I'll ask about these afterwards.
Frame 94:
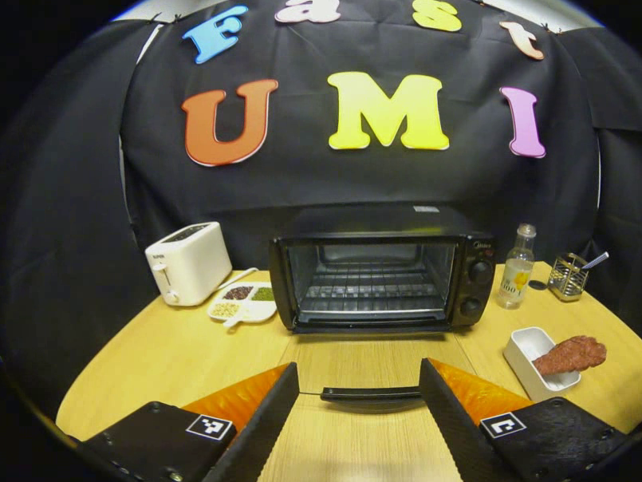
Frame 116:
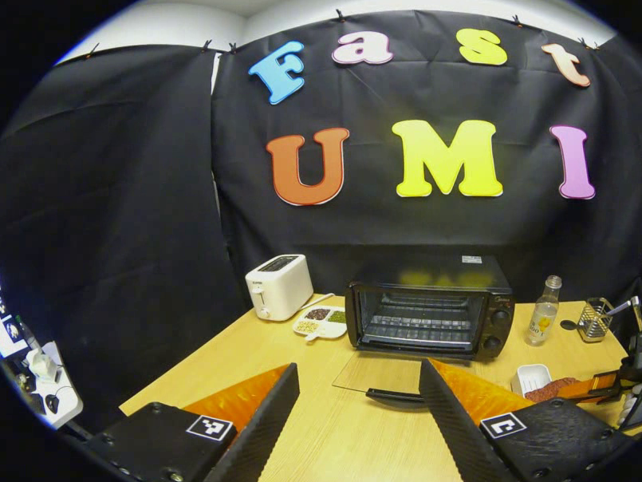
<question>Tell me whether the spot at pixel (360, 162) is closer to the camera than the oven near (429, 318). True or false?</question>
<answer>false</answer>
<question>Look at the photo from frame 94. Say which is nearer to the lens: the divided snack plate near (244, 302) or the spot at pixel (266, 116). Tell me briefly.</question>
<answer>The divided snack plate near (244, 302) is the nearer one.</answer>
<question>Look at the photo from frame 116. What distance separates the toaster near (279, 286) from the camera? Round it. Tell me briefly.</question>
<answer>26 inches from the camera.</answer>
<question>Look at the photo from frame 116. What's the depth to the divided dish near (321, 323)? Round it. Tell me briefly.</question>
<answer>I'd say 25 inches.</answer>
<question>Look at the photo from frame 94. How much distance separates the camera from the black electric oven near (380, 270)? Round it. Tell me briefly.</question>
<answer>20 inches.</answer>
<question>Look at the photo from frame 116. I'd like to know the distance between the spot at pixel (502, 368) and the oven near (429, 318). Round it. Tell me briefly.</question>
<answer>9 inches</answer>
